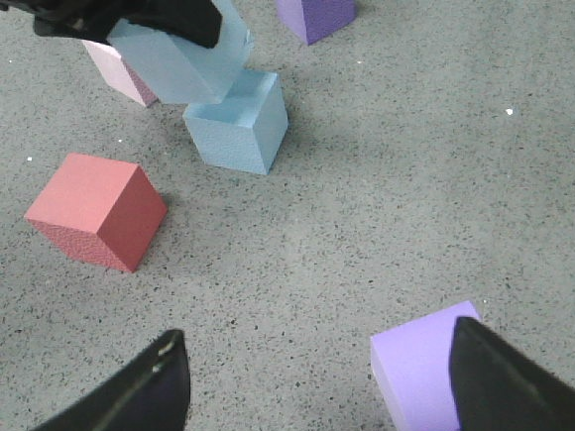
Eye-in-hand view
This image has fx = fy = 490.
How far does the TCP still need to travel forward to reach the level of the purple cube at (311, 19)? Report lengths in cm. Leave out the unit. 42.6
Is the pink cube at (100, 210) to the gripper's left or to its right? left
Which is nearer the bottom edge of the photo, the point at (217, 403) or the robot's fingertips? The point at (217, 403)
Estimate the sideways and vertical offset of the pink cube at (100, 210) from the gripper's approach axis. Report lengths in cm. left 15.3, down 3.8
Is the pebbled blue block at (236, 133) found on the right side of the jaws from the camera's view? No
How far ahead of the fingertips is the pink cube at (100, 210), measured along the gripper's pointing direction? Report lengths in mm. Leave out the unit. 223
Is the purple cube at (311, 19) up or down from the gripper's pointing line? up
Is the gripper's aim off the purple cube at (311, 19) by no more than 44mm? No
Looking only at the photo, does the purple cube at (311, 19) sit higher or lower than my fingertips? Higher
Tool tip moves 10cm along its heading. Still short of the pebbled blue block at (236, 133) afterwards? Yes
